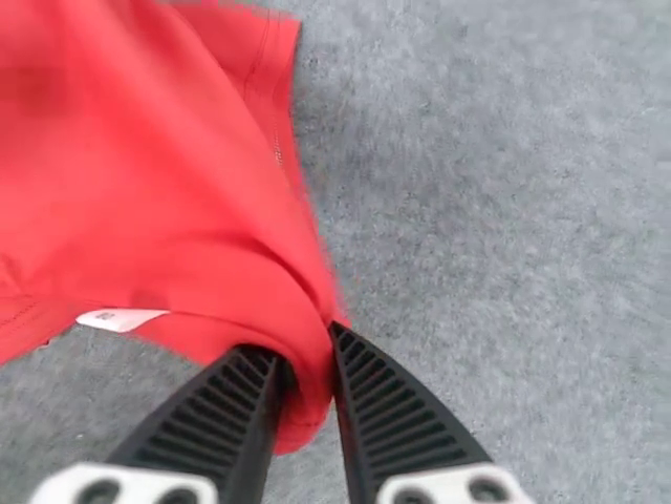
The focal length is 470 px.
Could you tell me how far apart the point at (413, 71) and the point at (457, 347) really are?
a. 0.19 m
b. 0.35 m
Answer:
a. 0.19 m
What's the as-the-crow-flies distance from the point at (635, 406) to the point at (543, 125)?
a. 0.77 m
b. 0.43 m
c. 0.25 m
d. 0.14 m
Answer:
c. 0.25 m
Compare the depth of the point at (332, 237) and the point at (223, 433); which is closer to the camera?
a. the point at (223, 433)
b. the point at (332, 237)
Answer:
a. the point at (223, 433)
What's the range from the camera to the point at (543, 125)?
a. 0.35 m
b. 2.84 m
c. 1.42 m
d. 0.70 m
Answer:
a. 0.35 m
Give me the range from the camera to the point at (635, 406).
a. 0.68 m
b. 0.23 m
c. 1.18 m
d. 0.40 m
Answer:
d. 0.40 m
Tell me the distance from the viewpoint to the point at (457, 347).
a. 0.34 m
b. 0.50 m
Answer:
a. 0.34 m
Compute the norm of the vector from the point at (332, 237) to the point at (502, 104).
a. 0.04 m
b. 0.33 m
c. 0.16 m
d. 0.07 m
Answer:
c. 0.16 m
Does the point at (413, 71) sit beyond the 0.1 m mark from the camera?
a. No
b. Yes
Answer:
b. Yes
